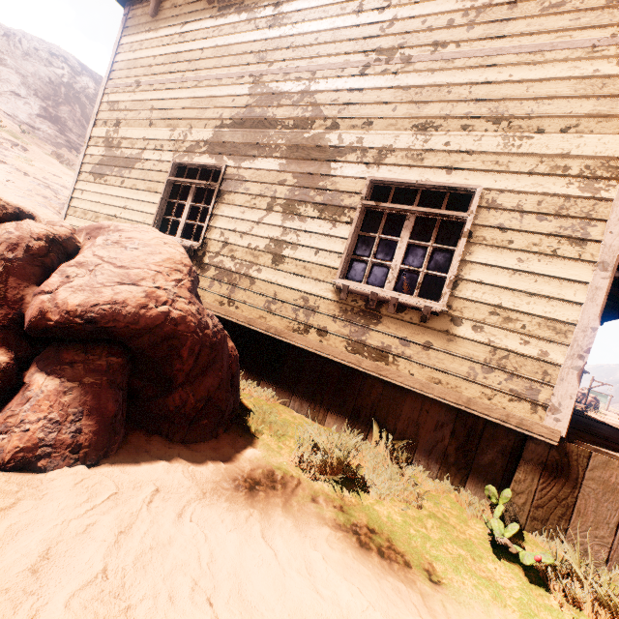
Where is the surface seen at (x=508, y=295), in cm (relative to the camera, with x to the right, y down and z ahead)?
(214, -15, 333)

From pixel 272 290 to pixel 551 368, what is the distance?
3.46 metres

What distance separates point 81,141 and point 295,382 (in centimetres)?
4259

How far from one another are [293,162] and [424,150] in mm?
1914

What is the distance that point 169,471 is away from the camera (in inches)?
89.7

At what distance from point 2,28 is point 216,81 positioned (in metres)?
49.3

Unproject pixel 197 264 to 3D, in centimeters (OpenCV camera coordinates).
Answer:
(-193, -78, 535)

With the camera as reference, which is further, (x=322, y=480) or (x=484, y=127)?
(x=484, y=127)

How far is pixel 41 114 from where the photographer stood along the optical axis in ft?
99.7

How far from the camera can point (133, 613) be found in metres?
1.32

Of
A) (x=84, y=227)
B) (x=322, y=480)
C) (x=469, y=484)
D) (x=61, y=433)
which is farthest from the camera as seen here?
(x=469, y=484)

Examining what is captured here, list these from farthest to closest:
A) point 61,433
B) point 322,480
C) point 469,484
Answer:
point 469,484 → point 322,480 → point 61,433

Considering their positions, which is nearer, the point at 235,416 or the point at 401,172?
the point at 235,416

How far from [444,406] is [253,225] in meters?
3.72

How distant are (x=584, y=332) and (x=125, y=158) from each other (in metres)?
8.36

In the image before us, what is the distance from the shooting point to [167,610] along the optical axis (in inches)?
53.8

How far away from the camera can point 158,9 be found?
6.84 metres

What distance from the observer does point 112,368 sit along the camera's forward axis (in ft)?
7.95

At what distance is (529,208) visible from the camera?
3338 mm

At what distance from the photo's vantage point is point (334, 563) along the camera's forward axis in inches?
75.4

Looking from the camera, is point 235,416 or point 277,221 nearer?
point 235,416

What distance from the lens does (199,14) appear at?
6.21 meters

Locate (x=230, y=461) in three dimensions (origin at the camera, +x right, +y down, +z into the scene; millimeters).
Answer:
(-680, 1314, 2670)
